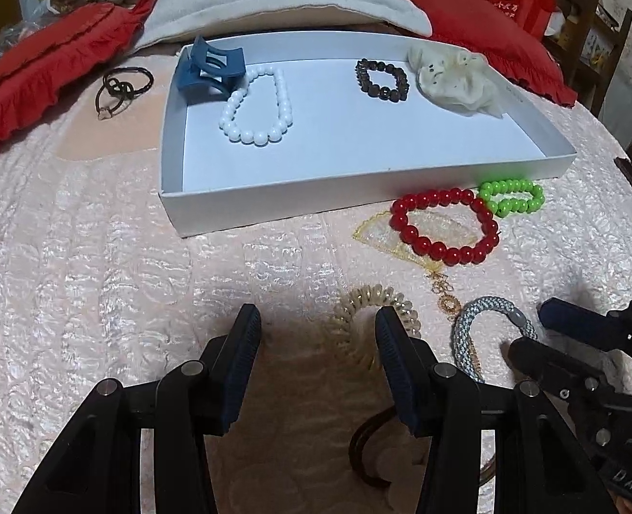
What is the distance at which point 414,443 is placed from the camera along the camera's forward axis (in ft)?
0.341

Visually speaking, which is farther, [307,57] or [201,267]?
[307,57]

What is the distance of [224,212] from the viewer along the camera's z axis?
0.452ft

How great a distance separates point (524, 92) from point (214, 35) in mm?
461

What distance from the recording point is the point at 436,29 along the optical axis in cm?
34.5

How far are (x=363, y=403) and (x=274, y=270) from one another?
0.074 m

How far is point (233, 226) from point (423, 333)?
109 millimetres

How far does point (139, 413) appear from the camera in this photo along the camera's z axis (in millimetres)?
64

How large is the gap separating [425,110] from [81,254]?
0.929ft

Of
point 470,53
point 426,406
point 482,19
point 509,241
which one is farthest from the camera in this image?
point 482,19

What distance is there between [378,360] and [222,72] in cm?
22.1

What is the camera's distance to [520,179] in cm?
19.1

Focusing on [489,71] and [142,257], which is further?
[489,71]

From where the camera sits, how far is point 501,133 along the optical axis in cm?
23.0

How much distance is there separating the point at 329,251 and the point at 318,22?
353mm

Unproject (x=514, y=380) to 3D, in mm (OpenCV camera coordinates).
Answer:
(102, 65, 119)

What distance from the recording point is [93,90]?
202 mm

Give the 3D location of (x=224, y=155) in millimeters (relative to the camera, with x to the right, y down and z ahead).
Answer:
(-60, -66, 178)

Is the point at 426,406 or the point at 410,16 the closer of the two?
the point at 426,406

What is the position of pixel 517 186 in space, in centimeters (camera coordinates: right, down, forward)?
(15.7, -5.3, 18.8)

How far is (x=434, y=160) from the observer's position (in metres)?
0.193

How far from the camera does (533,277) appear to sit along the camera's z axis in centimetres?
15.2

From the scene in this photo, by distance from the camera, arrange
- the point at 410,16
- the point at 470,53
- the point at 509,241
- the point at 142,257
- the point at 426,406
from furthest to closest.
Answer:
the point at 410,16 > the point at 470,53 > the point at 509,241 > the point at 142,257 > the point at 426,406
